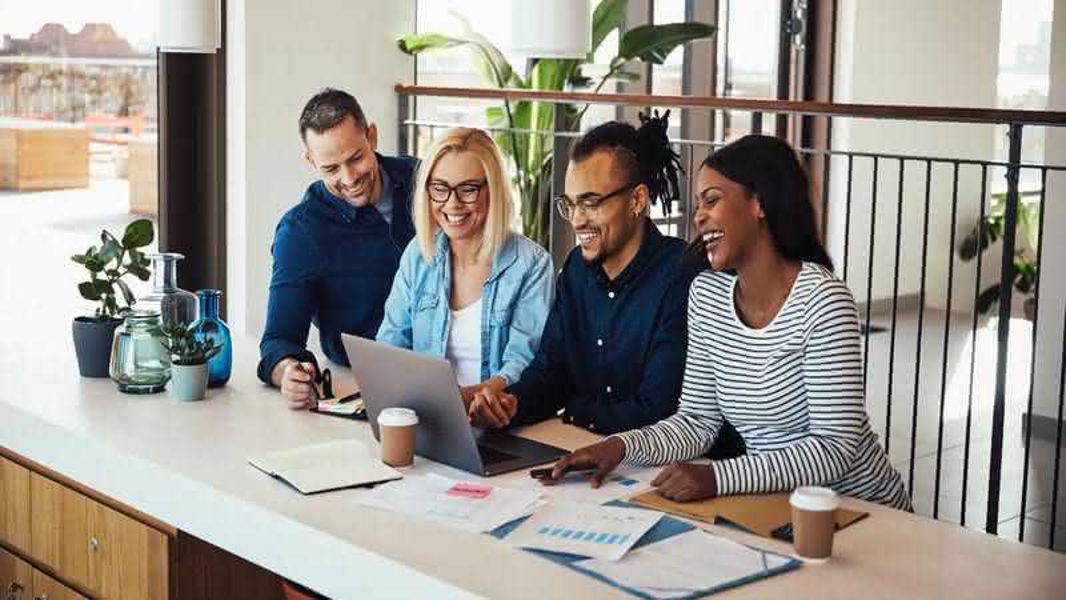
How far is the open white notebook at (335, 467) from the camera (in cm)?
217.4
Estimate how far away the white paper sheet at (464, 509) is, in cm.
201.0
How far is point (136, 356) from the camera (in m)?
2.66
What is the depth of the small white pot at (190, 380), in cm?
261.1
